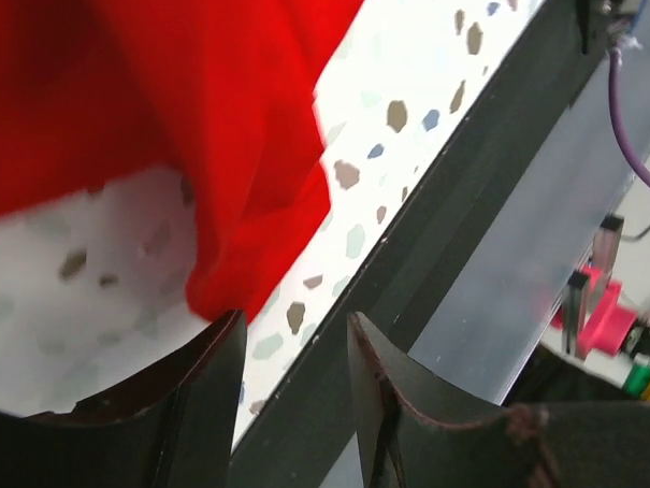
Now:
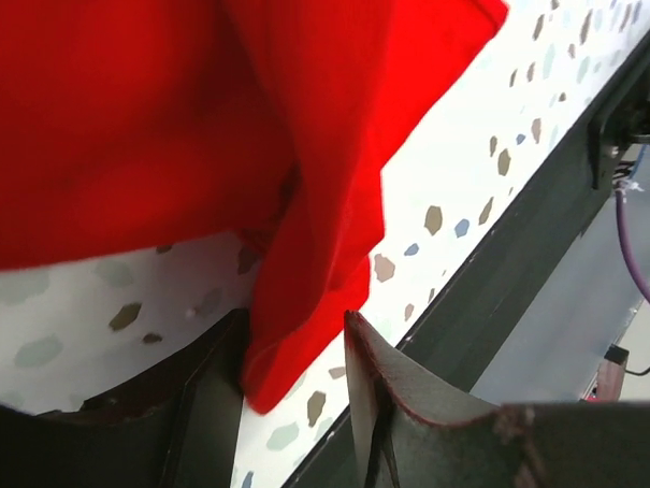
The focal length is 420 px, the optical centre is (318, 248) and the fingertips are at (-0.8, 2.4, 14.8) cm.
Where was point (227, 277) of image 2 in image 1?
[172, 211]
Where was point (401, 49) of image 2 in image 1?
out of view
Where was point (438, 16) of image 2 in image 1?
out of view
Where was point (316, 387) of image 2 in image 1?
[293, 298]
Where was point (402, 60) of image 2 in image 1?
out of view
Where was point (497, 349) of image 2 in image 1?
[481, 237]
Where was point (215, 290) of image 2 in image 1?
[163, 225]
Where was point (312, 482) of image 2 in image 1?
[303, 380]
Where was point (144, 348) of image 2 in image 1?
[101, 293]
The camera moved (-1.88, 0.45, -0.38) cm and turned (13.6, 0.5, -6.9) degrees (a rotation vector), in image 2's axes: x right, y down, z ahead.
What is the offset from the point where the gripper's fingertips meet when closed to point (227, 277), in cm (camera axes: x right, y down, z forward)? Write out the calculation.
Match in image 1: (172, 211)
Lens distortion: small
With the camera's turn undone = (172, 211) rotated by (-13.6, -0.5, 6.9) degrees = (167, 293)
Parallax in x = 167 − 227 = -60 px
Pixels from centre = 167 − 318 = -151 px
Depth = (focal length × move right − pixels from centre × move ahead) / parallax = (420 × (-1.88) − (-151) × (-0.38)) / (-60) = (-789.6 − 57.38) / (-60) = -846.98 / (-60) = 14.1 cm
Right of the camera = (x − centre x) × depth / focal length = (227 − 318) × 14.1 / 420 = -3.1 cm
Down from the camera = (y − centre y) × depth / focal length = (277 − 248) × 14.1 / 420 = 1.0 cm
From the fingertips = (right, down, depth) − fingertips = (-3.1, 1.0, 14.1) − (-0.8, 2.4, 14.8) = (-2.3, -1.4, -0.7) cm
Between the fingers? maybe
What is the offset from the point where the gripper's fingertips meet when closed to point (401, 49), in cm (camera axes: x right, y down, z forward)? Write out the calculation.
Match in image 1: out of view, so can't triangulate
Estimated depth ≈ 15.4 cm
Right of the camera = (x − centre x) × depth / focal length = (401 − 318) × 15.4 / 420 = 3.0 cm
Down from the camera = (y − centre y) × depth / focal length = (49 − 248) × 15.4 / 420 = -7.3 cm
From the fingertips = (right, down, depth) − fingertips = (3.0, -7.3, 15.4) − (-0.8, 2.4, 14.8) = (3.8, -9.7, 0.6) cm
Between the fingers? no
